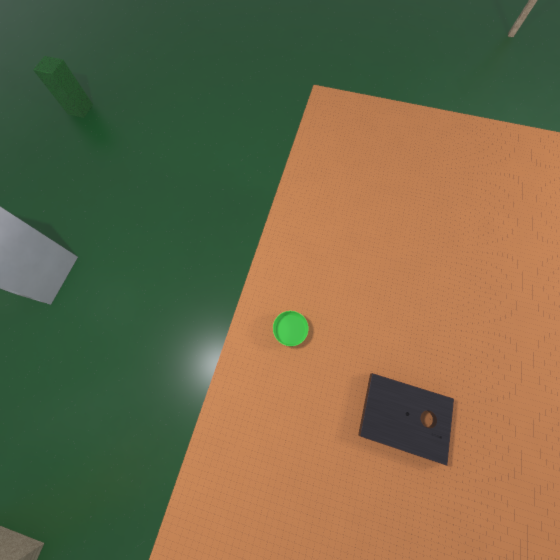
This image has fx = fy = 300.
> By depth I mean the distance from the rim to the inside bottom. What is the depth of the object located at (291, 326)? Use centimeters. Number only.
1.5
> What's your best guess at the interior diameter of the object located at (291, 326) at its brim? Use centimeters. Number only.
7.5
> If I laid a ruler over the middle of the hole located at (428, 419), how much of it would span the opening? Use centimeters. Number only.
3.2
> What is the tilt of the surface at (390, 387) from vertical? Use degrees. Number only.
90
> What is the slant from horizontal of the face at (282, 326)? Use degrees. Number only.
2
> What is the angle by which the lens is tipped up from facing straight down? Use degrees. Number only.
20
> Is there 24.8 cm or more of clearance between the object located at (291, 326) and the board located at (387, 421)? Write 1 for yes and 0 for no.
0
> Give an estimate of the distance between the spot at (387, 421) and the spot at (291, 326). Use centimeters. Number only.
26.5
